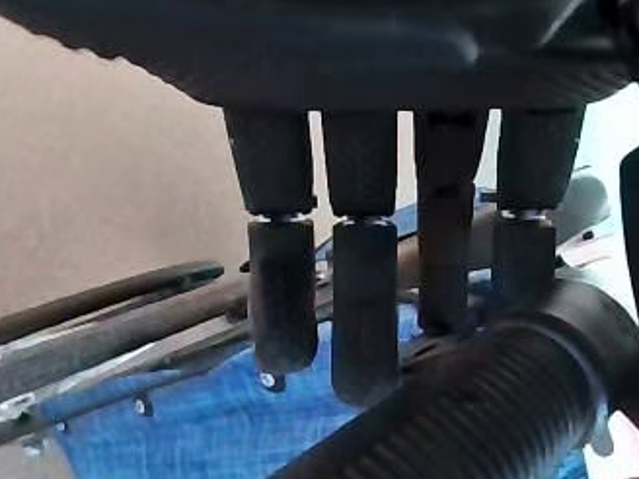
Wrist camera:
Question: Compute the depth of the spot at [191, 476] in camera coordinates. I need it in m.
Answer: Around 0.272 m

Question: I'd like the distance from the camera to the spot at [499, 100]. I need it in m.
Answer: Around 0.078 m

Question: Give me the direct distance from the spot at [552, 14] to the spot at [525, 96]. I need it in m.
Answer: Around 0.020 m

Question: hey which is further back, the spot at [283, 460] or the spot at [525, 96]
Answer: The spot at [283, 460]

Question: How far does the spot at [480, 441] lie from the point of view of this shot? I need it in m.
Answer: Around 0.072 m

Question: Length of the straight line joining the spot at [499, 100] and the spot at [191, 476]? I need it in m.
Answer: Around 0.245 m

